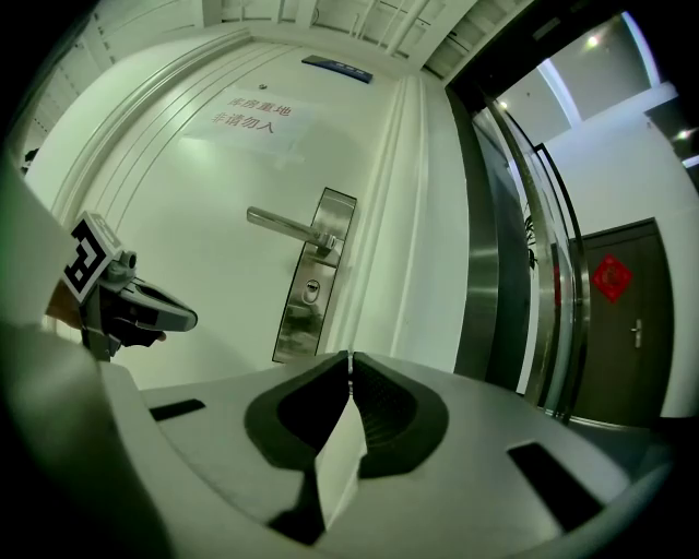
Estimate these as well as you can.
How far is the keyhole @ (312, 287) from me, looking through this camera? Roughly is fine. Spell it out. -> Twenty-seven centimetres
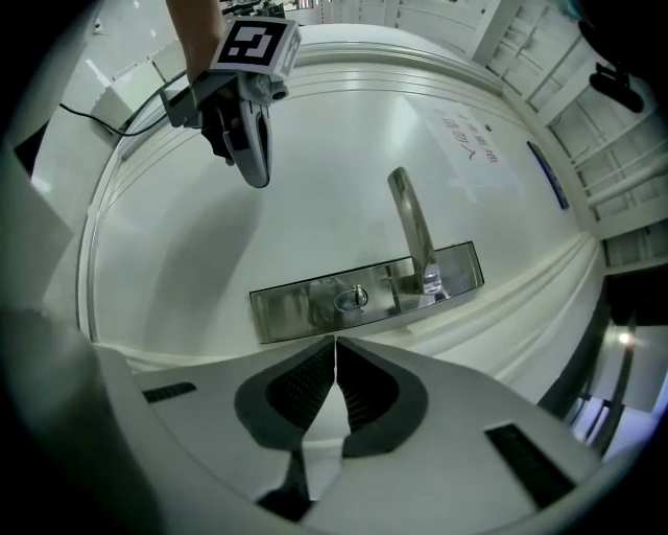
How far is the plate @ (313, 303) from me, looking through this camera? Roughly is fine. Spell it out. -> Nineteen centimetres
